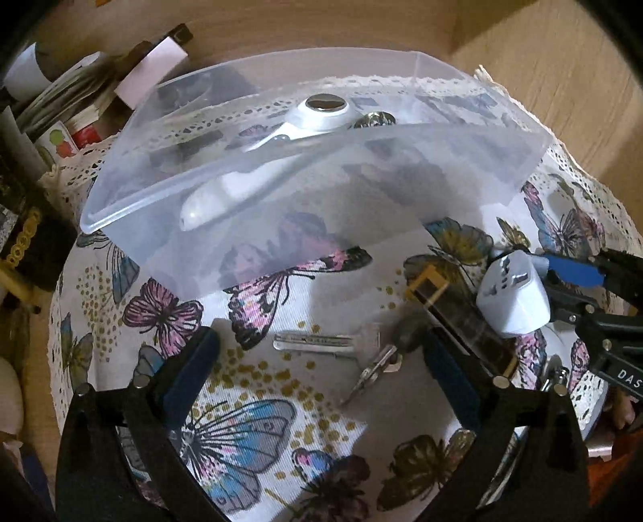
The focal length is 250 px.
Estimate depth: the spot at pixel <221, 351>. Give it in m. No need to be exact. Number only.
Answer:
0.11
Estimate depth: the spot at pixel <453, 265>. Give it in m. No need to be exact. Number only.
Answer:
0.13
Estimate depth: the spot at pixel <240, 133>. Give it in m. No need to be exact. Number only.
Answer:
0.20
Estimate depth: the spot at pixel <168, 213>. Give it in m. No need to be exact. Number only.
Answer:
0.07
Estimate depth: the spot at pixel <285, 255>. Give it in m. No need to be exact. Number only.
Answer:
0.12
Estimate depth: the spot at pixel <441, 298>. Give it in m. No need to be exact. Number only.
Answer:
0.11
